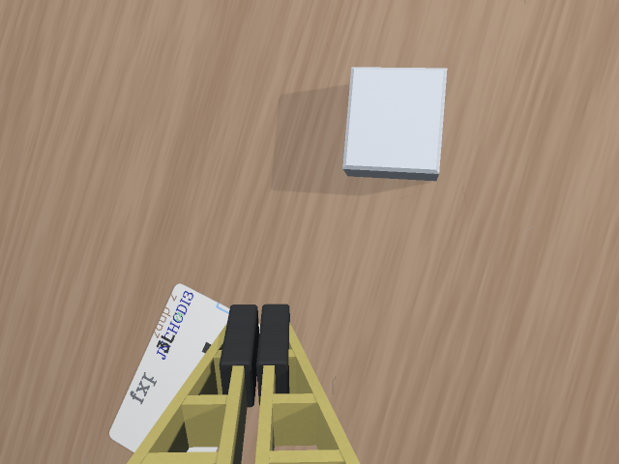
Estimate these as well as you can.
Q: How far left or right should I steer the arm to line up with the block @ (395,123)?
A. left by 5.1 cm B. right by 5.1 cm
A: B. right by 5.1 cm
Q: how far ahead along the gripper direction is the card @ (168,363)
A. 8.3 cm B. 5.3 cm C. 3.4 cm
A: A. 8.3 cm
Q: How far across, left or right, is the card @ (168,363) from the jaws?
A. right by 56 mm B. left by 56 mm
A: B. left by 56 mm
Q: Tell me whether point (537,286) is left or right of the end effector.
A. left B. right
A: B. right
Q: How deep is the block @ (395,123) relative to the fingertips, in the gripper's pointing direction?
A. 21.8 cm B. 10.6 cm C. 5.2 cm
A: B. 10.6 cm
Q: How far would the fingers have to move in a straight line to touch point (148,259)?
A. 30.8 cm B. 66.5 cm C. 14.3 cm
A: C. 14.3 cm
